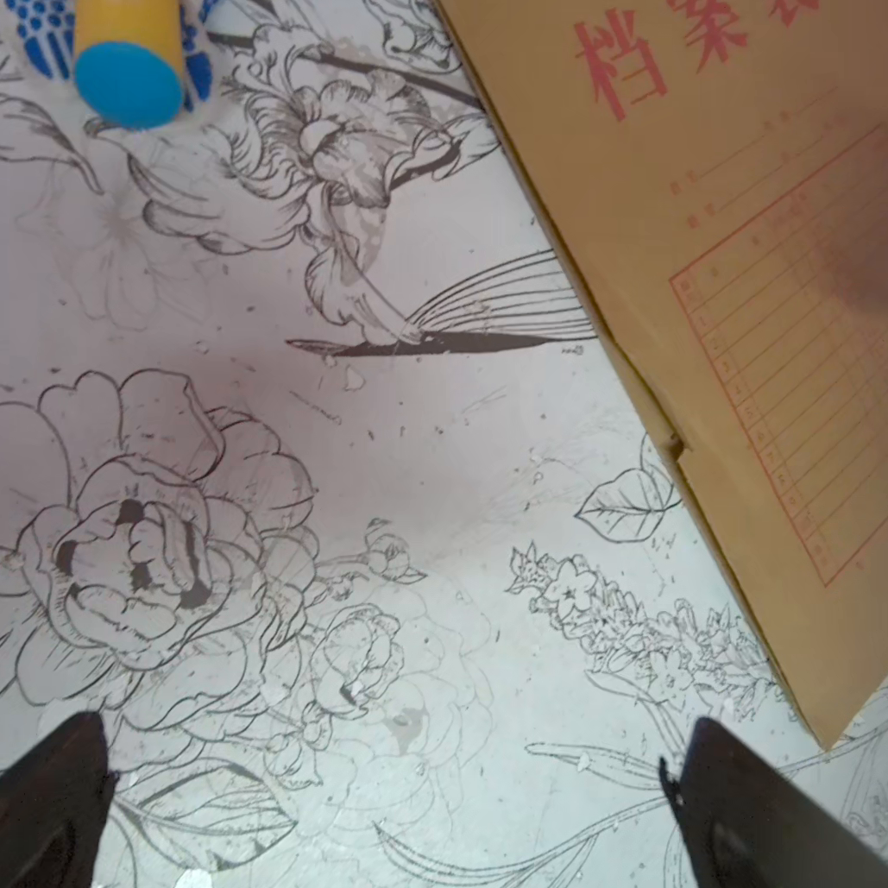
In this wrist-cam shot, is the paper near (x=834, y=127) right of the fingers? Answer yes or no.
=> Yes
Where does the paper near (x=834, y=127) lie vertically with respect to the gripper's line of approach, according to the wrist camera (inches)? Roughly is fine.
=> up by 3
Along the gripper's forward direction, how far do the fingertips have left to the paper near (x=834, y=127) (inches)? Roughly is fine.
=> 10
